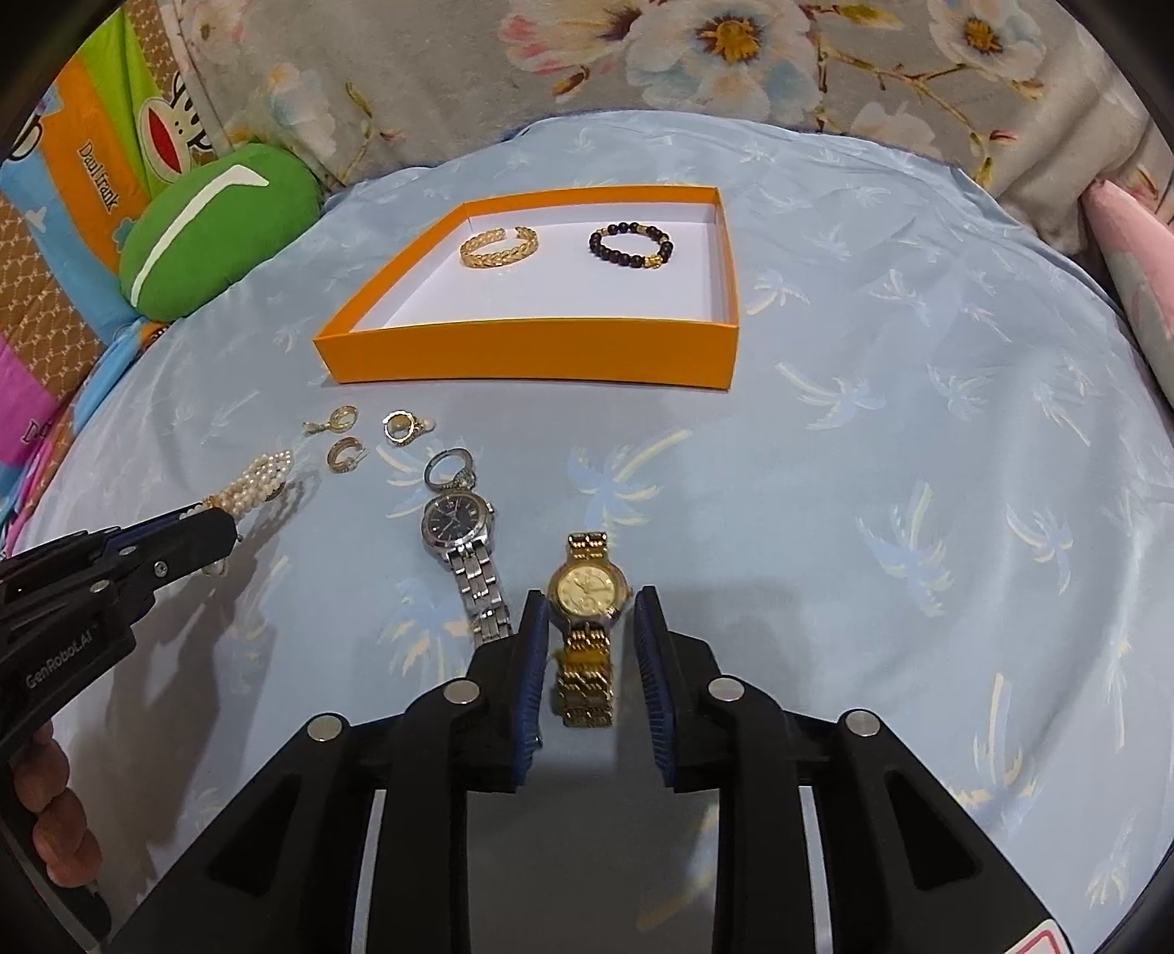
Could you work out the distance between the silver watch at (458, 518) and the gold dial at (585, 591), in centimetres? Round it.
Approximately 5 cm.
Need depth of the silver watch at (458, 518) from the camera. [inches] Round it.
Approximately 6 in.
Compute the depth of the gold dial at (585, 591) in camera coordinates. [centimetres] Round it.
That's 13 cm.
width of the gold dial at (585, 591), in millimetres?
Around 17 mm, I'd say.
